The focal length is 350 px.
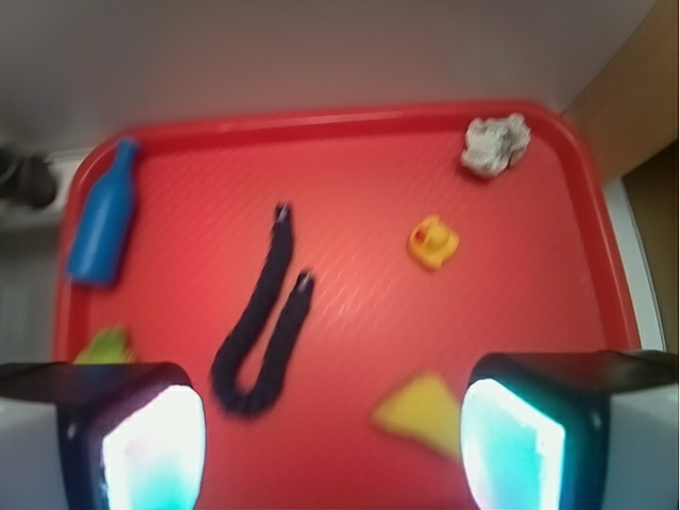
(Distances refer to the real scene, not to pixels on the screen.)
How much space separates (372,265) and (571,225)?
172mm

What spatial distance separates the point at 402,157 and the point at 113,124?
0.25m

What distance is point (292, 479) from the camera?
9.18 inches

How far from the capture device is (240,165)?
293mm

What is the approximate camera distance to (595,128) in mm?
264

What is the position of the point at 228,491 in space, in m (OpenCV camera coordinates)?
(-0.064, 0.159, 0.231)

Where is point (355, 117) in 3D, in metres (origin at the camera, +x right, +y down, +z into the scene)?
(0.027, -0.118, 0.289)

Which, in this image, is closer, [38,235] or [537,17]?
[537,17]

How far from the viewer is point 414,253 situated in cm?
26.8

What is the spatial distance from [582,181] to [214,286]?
310 mm

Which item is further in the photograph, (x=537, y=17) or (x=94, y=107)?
(x=94, y=107)

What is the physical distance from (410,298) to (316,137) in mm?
155

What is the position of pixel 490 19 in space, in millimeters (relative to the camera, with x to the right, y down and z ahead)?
(110, -158, 217)

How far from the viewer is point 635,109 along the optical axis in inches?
8.67

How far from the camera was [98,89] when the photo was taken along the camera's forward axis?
25.3 cm

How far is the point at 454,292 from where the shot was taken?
0.27m

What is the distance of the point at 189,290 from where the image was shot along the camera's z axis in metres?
0.27

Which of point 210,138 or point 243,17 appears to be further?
point 210,138

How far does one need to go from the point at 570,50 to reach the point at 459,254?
0.561 feet

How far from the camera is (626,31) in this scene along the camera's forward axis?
212 mm

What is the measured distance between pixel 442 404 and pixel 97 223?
0.28m
